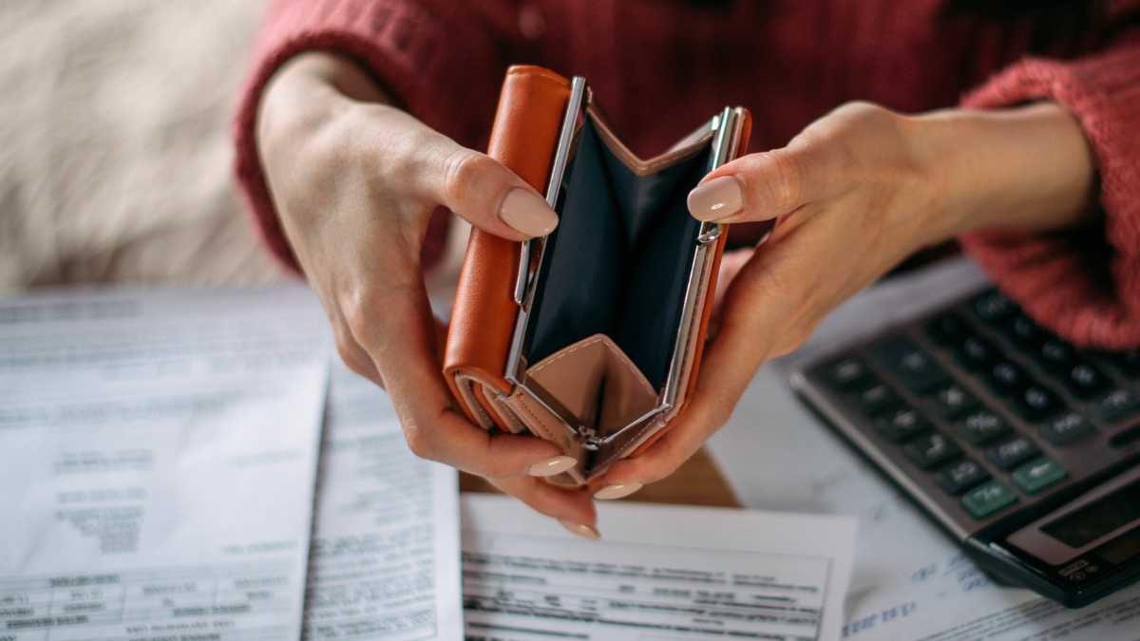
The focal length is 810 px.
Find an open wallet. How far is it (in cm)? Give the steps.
Location: (587, 282)
Opposite edges: (560, 483), (583, 80)
Apparent size = √((583 - 560)² + (483 - 80)²) = 404 px
Actual size ≈ 10.0 cm
Distance = focal length × actual size / apparent size = 810 × 10.0 / 404 = 20.0 cm
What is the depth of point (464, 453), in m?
0.210
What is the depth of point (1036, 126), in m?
0.279
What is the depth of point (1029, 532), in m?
0.243
